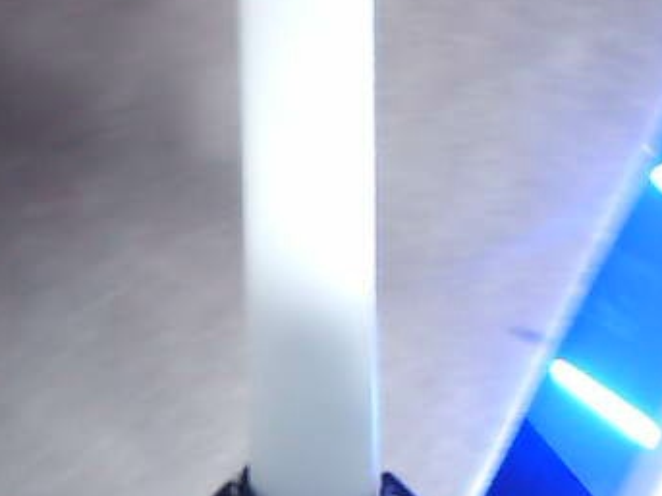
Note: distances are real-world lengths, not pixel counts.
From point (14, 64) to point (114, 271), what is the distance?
6.3 centimetres

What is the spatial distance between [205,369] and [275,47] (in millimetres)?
152

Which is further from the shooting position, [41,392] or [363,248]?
[41,392]

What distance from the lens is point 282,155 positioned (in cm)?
11.4

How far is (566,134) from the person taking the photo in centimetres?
25.6

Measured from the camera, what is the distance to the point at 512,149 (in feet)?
0.837

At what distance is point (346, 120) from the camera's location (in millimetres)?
114

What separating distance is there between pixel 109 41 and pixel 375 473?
6.85 inches

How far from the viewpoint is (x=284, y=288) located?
0.374 ft

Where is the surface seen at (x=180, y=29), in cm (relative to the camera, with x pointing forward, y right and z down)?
(25.2, -4.2, -6.1)

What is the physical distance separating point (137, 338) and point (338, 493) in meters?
0.148

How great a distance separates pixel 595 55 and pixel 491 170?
43mm

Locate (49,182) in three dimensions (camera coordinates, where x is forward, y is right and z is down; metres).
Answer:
(0.249, -0.080, -0.018)

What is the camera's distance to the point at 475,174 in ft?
0.836

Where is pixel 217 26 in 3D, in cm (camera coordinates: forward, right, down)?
(25.2, -3.2, -6.2)

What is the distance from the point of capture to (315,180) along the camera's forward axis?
0.114 metres

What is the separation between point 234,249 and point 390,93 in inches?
2.47

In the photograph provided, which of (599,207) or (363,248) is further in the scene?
(599,207)

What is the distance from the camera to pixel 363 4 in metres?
0.115

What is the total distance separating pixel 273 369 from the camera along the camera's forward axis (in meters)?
0.114
